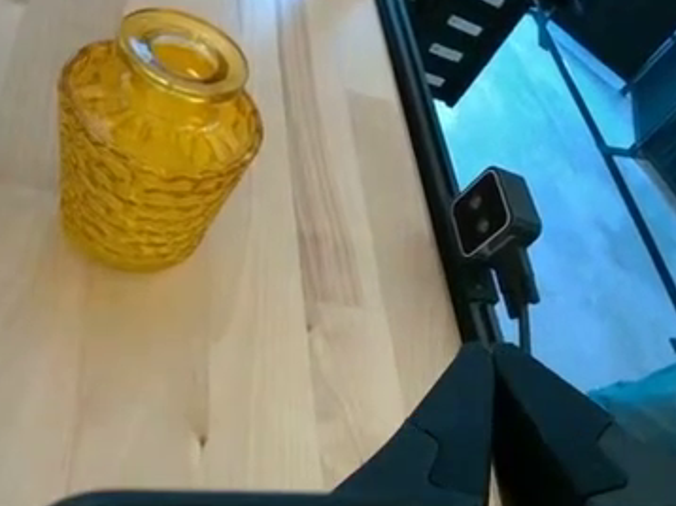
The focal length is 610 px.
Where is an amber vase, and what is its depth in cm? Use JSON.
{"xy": [161, 129], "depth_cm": 21.8}
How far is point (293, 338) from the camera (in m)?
0.29
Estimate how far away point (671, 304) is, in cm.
211.3
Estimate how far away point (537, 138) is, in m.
2.29
